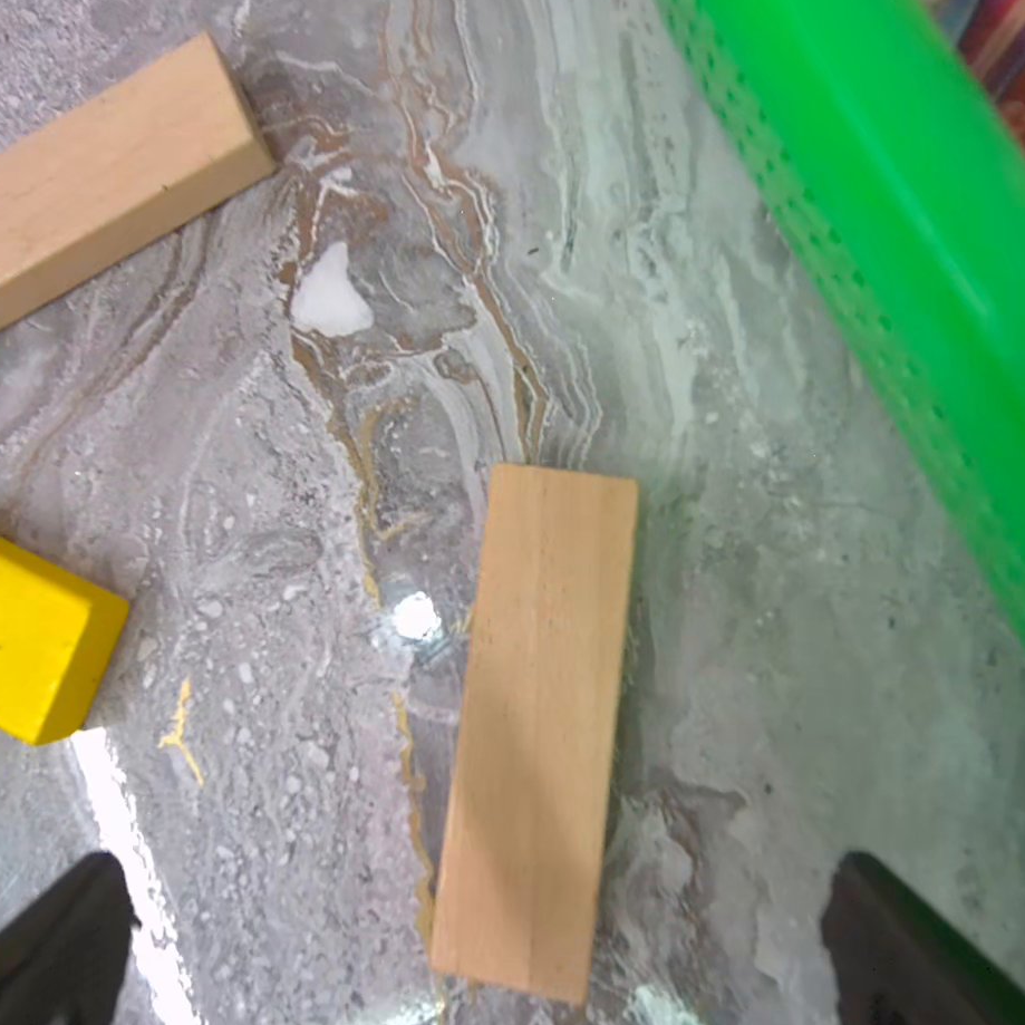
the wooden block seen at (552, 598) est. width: 1.1 inches
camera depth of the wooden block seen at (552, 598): 5.7 inches
